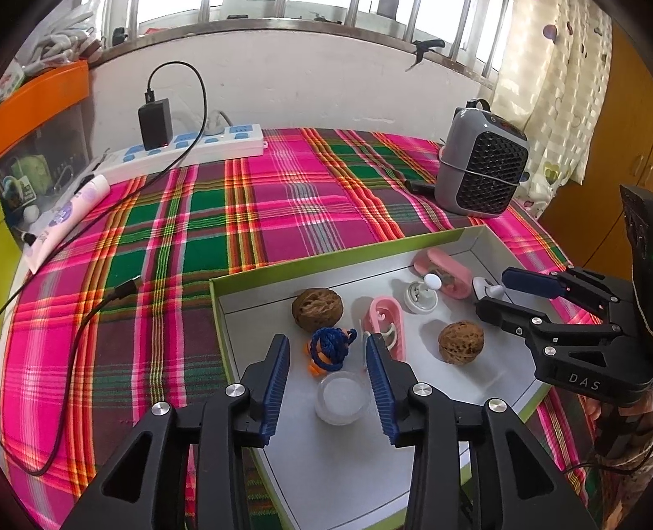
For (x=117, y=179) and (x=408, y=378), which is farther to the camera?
(x=117, y=179)

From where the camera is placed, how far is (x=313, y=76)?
399mm

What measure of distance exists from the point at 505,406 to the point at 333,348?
86 mm

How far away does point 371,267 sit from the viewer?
0.18m

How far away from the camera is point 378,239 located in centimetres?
22.4

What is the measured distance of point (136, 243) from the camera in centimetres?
18.4

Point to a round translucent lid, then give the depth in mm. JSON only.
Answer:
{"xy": [342, 399], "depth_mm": 112}

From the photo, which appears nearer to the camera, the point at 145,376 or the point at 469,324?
the point at 145,376

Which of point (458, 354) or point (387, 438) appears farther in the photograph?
point (458, 354)

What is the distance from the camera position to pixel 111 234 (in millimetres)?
187

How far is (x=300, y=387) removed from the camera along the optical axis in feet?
0.42

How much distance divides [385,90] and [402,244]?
0.47 metres

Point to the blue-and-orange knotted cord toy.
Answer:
[330,351]

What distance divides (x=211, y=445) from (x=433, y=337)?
153 millimetres

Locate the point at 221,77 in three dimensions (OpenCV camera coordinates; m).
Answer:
(-0.191, -0.346, 0.344)

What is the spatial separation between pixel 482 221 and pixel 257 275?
0.926 ft

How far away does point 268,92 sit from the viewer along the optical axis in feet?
1.30

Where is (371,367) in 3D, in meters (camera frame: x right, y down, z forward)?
(0.020, 0.045, 0.105)

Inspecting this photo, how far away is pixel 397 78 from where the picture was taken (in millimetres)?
434
